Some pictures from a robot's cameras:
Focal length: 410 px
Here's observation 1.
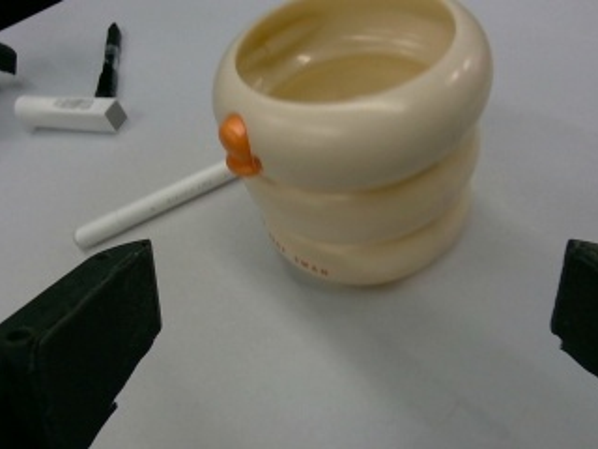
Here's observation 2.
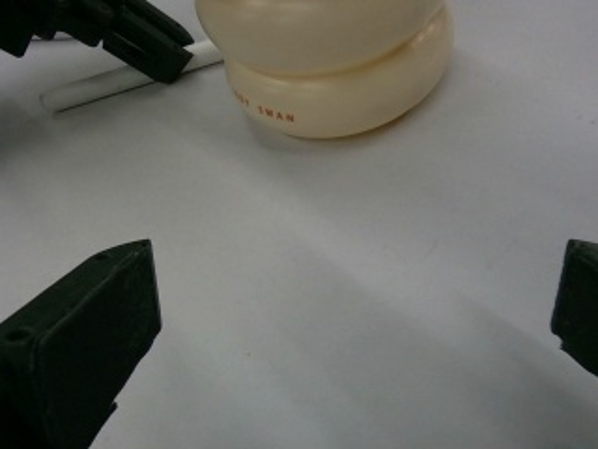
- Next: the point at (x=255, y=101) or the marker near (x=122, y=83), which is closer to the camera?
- The point at (x=255, y=101) is the nearer one.
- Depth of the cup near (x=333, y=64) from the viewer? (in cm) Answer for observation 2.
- Close to 14.0 cm.
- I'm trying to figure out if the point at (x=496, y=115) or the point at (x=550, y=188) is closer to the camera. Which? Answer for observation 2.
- Going with the point at (x=550, y=188).
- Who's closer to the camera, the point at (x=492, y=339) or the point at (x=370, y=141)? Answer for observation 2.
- The point at (x=492, y=339) is nearer.
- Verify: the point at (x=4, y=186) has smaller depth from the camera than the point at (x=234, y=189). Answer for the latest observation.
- No.
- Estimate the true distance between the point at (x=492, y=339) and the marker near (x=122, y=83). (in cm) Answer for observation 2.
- Somewhere around 23.1 cm.
